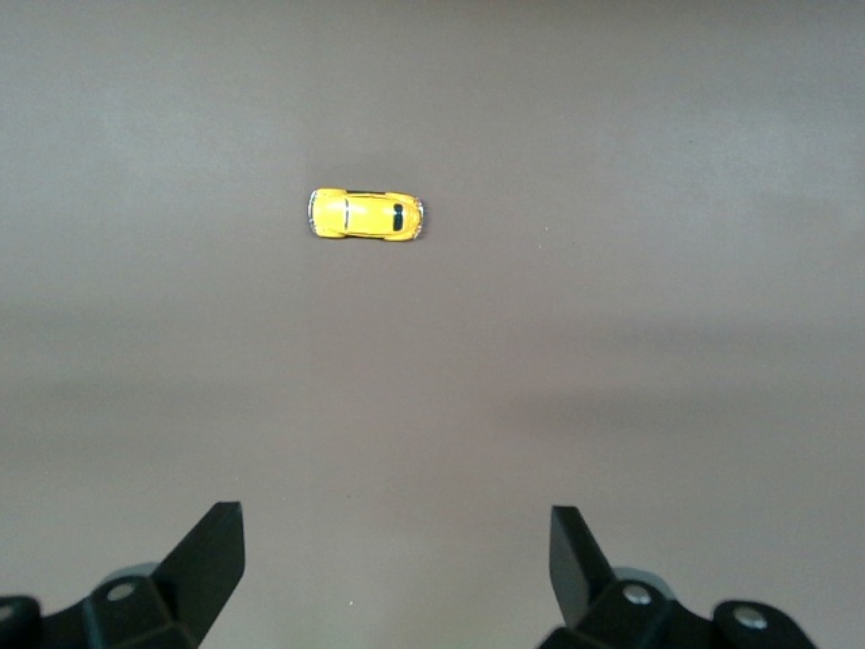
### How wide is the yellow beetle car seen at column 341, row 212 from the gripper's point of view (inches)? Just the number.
1.7

